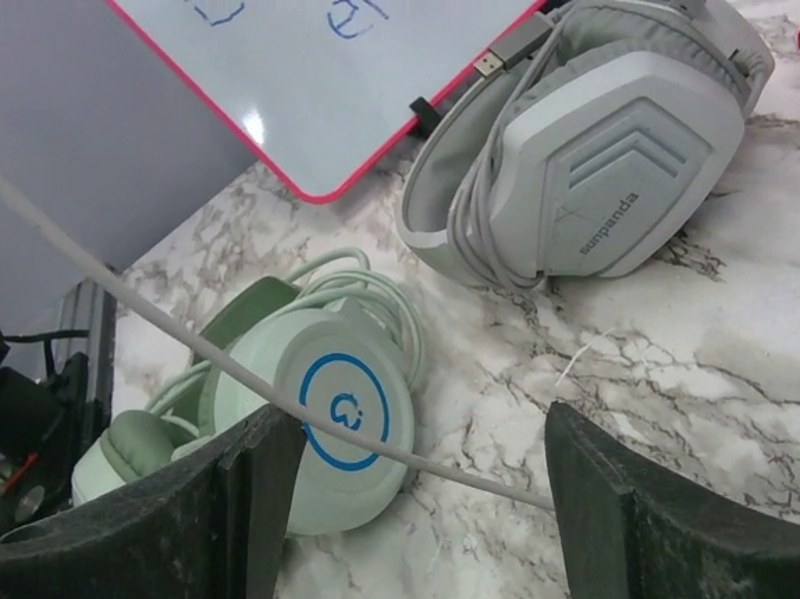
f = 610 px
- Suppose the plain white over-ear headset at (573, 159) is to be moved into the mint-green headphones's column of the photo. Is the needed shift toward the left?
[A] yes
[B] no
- [A] yes
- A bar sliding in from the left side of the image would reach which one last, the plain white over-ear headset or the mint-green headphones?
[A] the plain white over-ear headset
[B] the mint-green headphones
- [A] the plain white over-ear headset
